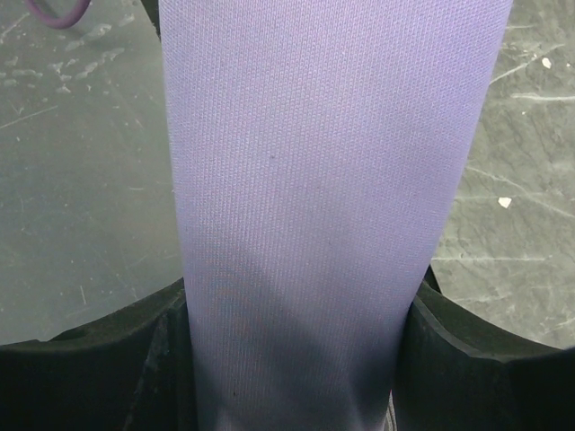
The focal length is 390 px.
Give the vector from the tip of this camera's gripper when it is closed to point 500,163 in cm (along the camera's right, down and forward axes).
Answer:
(15.9, -5.8, 14.0)

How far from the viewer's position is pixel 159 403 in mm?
85

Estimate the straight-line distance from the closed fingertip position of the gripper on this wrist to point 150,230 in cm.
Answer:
23.8

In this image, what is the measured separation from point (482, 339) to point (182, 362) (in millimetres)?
69

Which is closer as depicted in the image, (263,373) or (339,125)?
(339,125)

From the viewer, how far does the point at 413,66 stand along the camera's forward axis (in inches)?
2.70

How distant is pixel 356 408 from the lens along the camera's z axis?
0.328 ft

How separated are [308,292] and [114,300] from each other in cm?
33.7

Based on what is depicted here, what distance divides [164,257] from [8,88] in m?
0.19

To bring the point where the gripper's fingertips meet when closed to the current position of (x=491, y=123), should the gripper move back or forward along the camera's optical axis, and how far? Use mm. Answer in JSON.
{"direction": "forward", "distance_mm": 136}

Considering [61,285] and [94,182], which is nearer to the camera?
[94,182]

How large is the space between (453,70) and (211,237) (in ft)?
0.19

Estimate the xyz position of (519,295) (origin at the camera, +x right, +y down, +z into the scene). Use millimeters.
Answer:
(193, 67, 307)

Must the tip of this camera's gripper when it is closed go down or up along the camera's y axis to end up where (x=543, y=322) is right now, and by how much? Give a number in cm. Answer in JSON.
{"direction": "down", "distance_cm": 7.2}

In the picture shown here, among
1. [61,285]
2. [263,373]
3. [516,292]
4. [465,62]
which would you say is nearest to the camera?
[465,62]

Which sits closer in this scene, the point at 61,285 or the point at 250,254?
the point at 250,254

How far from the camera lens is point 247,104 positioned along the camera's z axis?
0.236 ft

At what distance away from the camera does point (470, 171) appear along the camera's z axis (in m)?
0.29

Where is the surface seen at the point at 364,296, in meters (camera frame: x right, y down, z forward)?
(0.017, 0.018, 0.086)

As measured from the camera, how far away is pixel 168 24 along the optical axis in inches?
2.83

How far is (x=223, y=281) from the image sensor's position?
8.6 centimetres

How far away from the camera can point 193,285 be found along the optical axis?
92 millimetres

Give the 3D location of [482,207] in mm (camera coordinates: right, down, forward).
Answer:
(155, -6, 299)

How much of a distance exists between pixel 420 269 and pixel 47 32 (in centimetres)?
36.9

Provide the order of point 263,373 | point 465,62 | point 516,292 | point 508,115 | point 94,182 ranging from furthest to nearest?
1. point 94,182
2. point 516,292
3. point 508,115
4. point 263,373
5. point 465,62

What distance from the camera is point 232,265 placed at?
0.275 feet
